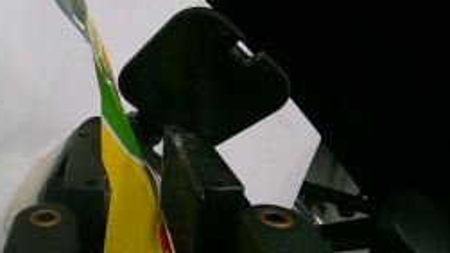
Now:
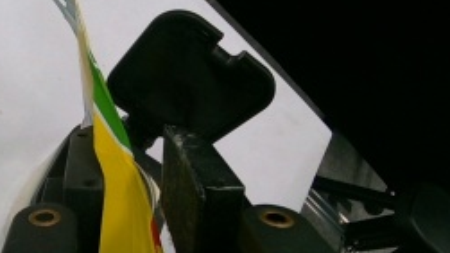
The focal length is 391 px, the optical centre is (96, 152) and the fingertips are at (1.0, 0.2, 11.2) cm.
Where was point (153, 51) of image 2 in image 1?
[170, 47]
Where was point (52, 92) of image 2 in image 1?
[54, 84]
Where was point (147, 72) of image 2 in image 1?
[162, 69]
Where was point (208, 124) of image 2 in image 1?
[220, 124]
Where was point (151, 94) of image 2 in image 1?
[163, 91]
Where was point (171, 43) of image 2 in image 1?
[188, 41]
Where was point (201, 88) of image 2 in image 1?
[215, 87]
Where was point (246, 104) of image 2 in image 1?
[260, 105]
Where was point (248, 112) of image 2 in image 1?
[261, 112]
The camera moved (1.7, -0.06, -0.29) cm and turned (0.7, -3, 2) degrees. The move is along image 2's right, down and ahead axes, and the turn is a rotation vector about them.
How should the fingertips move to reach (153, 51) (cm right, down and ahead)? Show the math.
In image 1: (170, 47)
Lens distortion: small
Corrected for the turn = (170, 47) rotated by (-0.7, 3, -2) degrees = (187, 48)
Shift in x = 187 - 153 = 34 px
Pixels from centre = 187 - 96 = 91 px
Depth = (focal length * move right - pixels from centre * move ahead) / shift = (391 * 1.7 - 91 * (-0.29)) / 34 = (664.7 - (-26.39)) / 34 = 691.09 / 34 = 20.3 cm
Right of the camera = (x - centre x) * depth / focal length = (153 - 96) * 20.3 / 391 = 3.0 cm
Down from the camera = (y - centre y) * depth / focal length = (51 - 152) * 20.3 / 391 = -5.2 cm
Offset = (right, down, depth) - fingertips = (3.0, -5.2, 20.3) - (1.0, 0.2, 11.2) = (2.0, -5.4, 9.1) cm
If I closed now, would that point be between the fingertips? no
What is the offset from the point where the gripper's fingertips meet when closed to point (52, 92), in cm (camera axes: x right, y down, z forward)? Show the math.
In image 1: (54, 84)
Lens distortion: small
Corrected for the turn = (54, 84) rotated by (-0.7, 3, -2) degrees = (72, 90)
Shift in x = 72 - 52 = 20 px
Pixels from centre = 72 - 96 = -24 px
Depth = (focal length * move right - pixels from centre * move ahead) / shift = (391 * 1.7 - (-24) * (-0.29)) / 20 = (664.7 - 6.96) / 20 = 657.74 / 20 = 32.9 cm
Right of the camera = (x - centre x) * depth / focal length = (52 - 96) * 32.9 / 391 = -3.7 cm
Down from the camera = (y - centre y) * depth / focal length = (92 - 152) * 32.9 / 391 = -5.0 cm
Offset = (right, down, depth) - fingertips = (-3.7, -5.0, 32.9) - (1.0, 0.2, 11.2) = (-4.7, -5.2, 21.7) cm
If I closed now, would that point be between the fingertips? no
